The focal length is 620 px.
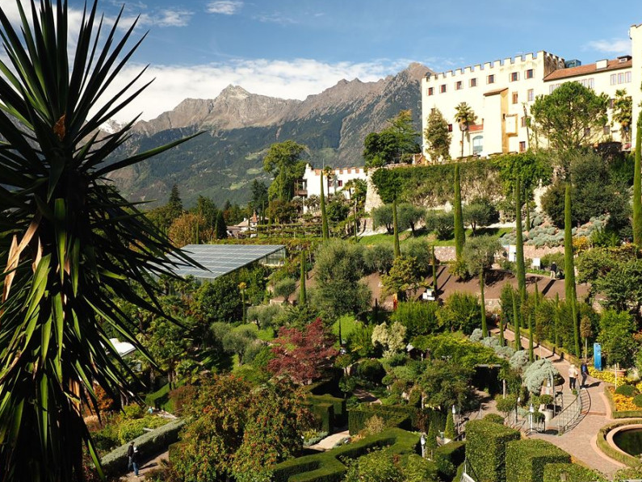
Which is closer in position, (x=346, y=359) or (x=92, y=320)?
(x=92, y=320)

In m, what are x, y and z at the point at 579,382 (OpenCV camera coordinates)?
(11.23, 6.14, 26.65)

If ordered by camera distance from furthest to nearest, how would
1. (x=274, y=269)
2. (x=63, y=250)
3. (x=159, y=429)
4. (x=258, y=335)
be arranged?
(x=274, y=269)
(x=258, y=335)
(x=159, y=429)
(x=63, y=250)

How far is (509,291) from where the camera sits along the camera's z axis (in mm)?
34808

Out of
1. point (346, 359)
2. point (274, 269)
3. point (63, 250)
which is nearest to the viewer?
point (63, 250)

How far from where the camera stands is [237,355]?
118ft

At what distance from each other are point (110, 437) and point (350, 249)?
2082 cm

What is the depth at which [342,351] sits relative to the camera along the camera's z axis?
3325 cm

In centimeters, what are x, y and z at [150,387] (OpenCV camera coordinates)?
(-871, 752, 3178)

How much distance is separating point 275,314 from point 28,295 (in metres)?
35.8

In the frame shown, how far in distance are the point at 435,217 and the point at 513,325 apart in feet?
57.0

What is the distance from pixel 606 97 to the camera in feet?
160

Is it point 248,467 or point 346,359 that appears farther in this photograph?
point 346,359

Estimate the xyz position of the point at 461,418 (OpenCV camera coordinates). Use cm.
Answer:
(571, 721, 2500)

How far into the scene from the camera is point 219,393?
2023 cm

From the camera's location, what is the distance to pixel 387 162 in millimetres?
75955

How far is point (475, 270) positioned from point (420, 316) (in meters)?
7.81

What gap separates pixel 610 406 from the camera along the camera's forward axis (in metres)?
23.7

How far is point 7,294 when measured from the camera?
184 inches

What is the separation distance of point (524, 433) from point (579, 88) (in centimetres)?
3553

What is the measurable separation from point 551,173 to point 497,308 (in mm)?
17902

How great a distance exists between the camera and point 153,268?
214 inches

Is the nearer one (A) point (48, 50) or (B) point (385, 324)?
(A) point (48, 50)
